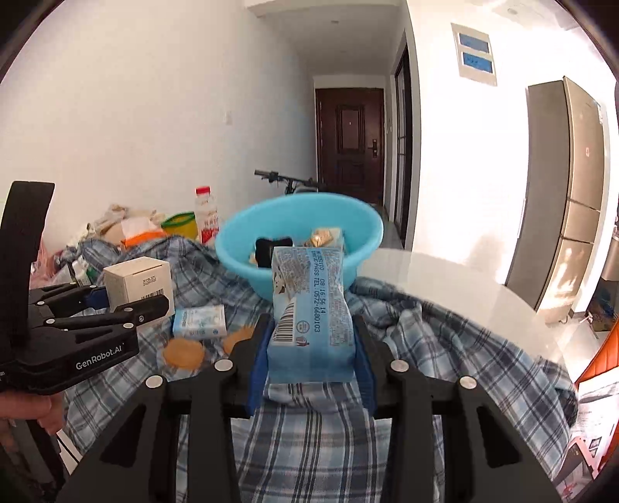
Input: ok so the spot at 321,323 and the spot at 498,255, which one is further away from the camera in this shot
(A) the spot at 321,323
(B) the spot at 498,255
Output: B
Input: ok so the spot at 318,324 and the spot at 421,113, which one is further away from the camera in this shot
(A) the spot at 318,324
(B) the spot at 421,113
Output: B
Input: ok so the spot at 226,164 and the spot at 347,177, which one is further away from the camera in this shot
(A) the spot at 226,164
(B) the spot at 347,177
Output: B
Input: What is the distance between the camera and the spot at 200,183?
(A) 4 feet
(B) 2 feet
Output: A
